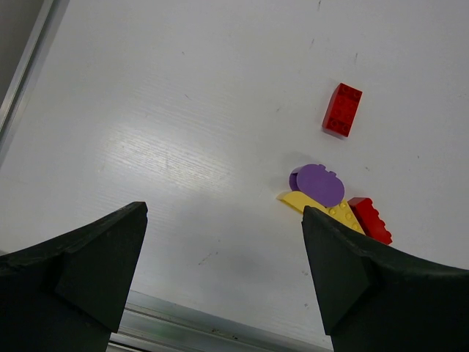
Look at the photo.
Sliding the purple round lego at <320, 182> straight sideways out of the frame, which way is the shorter trip, left or right? Answer in JSON.
Answer: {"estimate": "right"}
Suppose the purple round lego at <320, 182> gets nudged to the left in the picture; would it end up more centred? Answer in JSON.
Answer: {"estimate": "yes"}
Which half of the picture would contain the red brick at <343, 109>, left or right, after a flip that keeps the top and bottom edges where they are? Answer in JSON.
Answer: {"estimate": "left"}
Treating the picture as a map oriented with south at the top, which is further south: the red brick at <343, 109> or the purple round lego at <320, 182>? Answer in JSON.
Answer: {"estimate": "the red brick"}
Would the red brick at <343, 109> have to move leftward in the picture to reach its centre? Answer in JSON.
Answer: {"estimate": "yes"}
